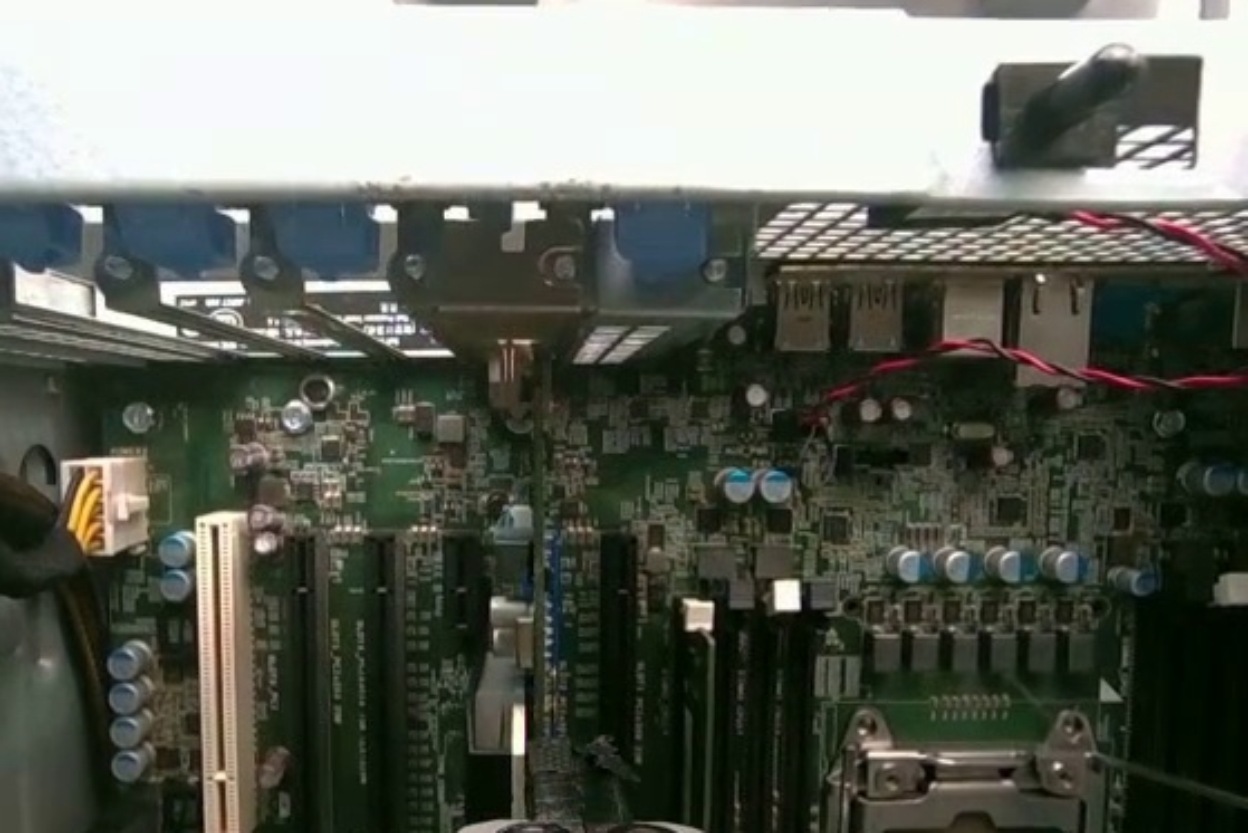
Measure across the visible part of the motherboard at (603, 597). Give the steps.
Real size ≈ 27.3 cm
Edges: (110, 576), (1132, 621)
Size in pixels = √((1132 − 110)² + (621 − 576)²) = 1023 px
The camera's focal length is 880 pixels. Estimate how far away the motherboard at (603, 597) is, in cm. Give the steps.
Distance from the camera = focal length × real size / size in pixels = 880 × 27.3 / 1023 = 23.5 cm
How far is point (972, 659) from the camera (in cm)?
22.8
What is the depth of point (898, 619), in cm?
23.3
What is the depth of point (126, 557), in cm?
23.2
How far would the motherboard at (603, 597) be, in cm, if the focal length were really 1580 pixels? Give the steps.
Distance from the camera = focal length × real size / size in pixels = 1580 × 27.3 / 1023 = 42.2 cm
